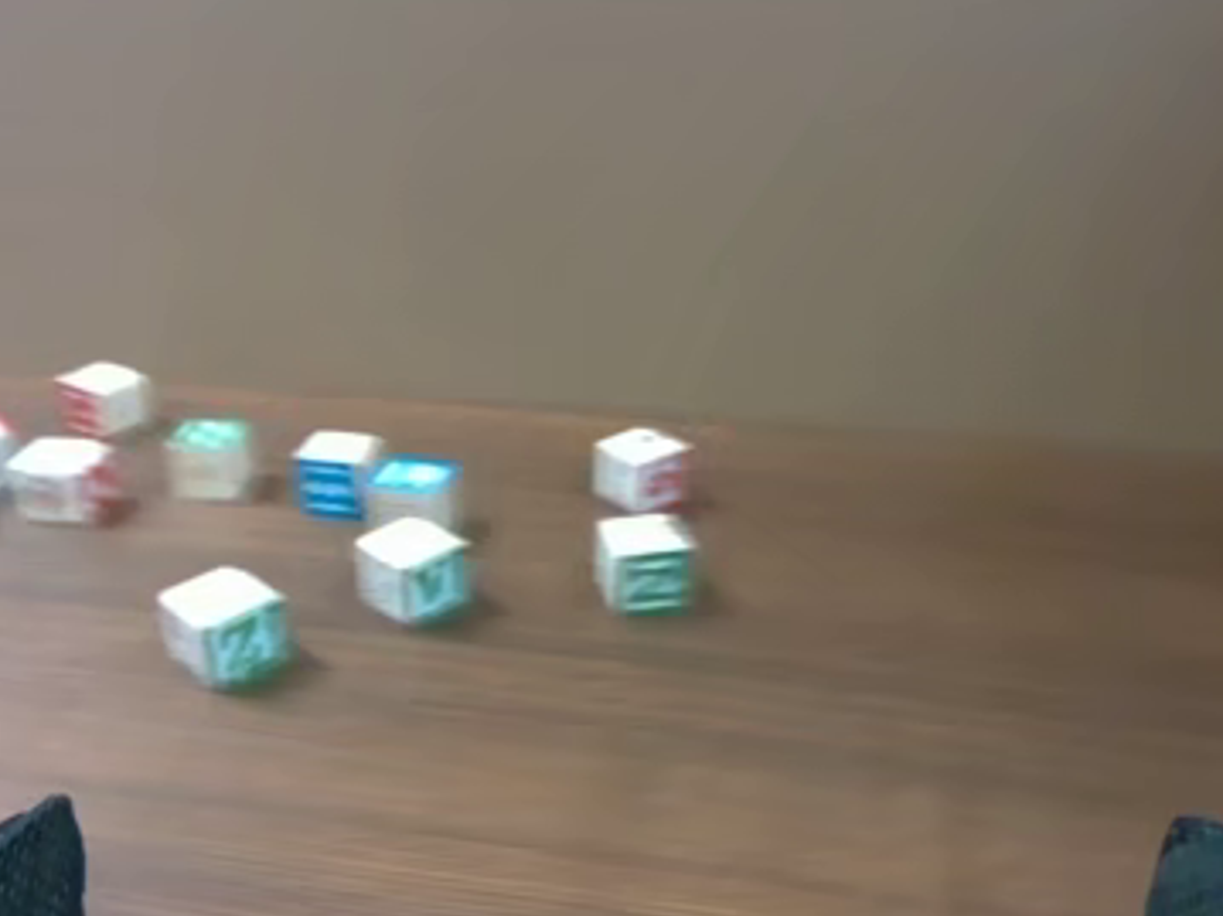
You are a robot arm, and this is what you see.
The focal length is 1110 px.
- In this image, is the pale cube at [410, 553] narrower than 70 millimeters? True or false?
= True.
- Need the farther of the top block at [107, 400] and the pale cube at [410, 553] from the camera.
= top block
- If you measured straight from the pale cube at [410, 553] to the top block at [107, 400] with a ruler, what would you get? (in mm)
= 251
